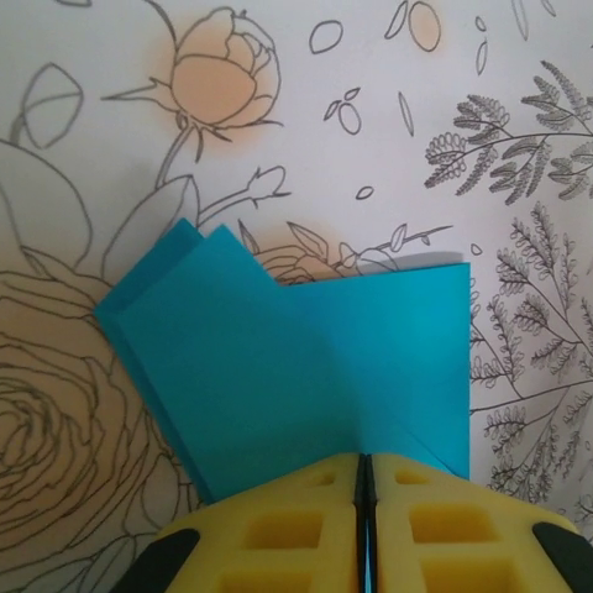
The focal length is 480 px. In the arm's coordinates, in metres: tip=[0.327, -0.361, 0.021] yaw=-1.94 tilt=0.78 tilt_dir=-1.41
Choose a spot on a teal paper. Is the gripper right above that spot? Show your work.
Teal paper: at (315, 358)
Spot straight below the gripper: (354, 467)
Offset right in the image ≈ -0.011 m
Offset up in the image ≈ 0.024 m
Image right, in the arm's axes = (cos(yaw), sin(yaw)) = (cos(-1.94), sin(-1.94)) = (-0.361, -0.933)
Image up, in the arm's axes = (-sin(yaw), cos(yaw)) = (0.933, -0.361)
Move = offset right × image right + offset up × image up = -0.011 × (-0.361, -0.933) + 0.024 × (0.933, -0.361) = (0.026, 0.002) m
New position = tip + move = (0.327, -0.361) + (0.026, 0.002) = (0.353, -0.359) m
Length of the move = √(0.026² + 0.002²) = 0.026 m
Lined up (within 0.02 m)? 0.026 ≥ 0.02, so no
